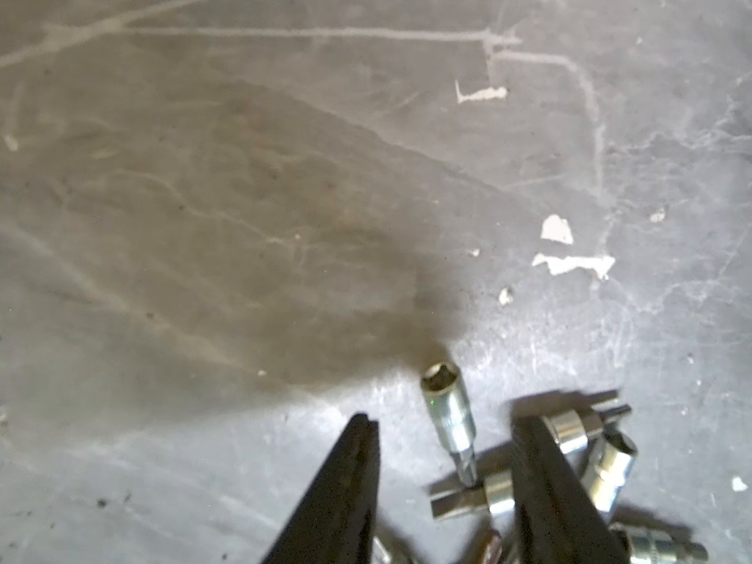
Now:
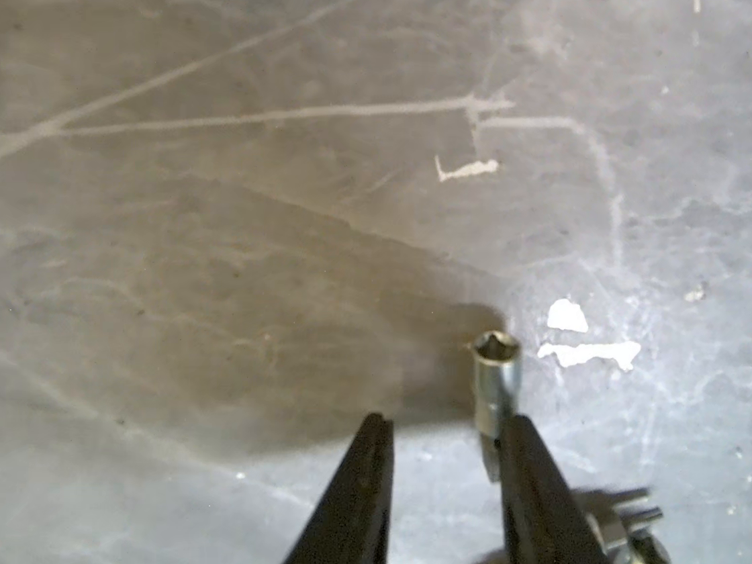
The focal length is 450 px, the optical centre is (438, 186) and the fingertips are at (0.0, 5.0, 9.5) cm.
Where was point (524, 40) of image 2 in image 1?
out of view
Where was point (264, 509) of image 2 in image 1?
[281, 408]
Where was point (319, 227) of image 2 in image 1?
[351, 136]
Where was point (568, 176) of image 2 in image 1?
[562, 106]
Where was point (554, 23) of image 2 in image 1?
out of view
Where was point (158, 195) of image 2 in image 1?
[209, 96]
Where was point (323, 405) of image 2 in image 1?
[345, 305]
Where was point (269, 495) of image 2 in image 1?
[287, 393]
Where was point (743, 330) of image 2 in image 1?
[695, 249]
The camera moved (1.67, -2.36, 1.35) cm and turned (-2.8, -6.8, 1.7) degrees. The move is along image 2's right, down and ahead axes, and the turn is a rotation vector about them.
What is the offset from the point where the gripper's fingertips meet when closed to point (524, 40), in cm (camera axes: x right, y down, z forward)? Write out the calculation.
Match in image 1: out of view, so can't triangulate
Depth by eye ≈ 8.9 cm
Right of the camera ≈ 1.7 cm
Down from the camera ≈ -2.7 cm
Offset = (right, down, depth) - fingertips = (1.7, -2.7, 8.9) - (0.0, 5.0, 9.5) = (1.7, -7.7, -0.6) cm
Would the fingertips close on that exact spot? no
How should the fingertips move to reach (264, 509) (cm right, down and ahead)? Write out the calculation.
Match in image 1: (281, 408)
Lens distortion: small
With the camera's turn undone = (281, 408) rotated by (2.8, 6.8, -1.7) degrees = (347, 378)
Shift in y = 378 - 509 = -131 px
Pixels from centre = 378 - 186 = 192 px
Depth = (focal length · move down - pixels from centre · move ahead) / shift = (450 · (-2.36) - 192 · 1.35) / (-131) = (-1062 - 259.2) / (-131) = -1321.2 / (-131) = 10.1 cm
Right of the camera ≈ -3.9 cm
Down from the camera ≈ 6.8 cm
Offset = (right, down, depth) - fingertips = (-3.9, 6.8, 10.1) - (0.0, 5.0, 9.5) = (-3.9, 1.8, 0.6) cm
Would the fingertips close on that exact spot? no
